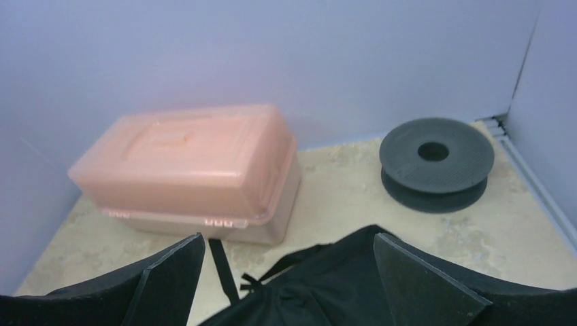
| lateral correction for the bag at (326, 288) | right |
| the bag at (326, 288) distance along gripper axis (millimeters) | 108 |
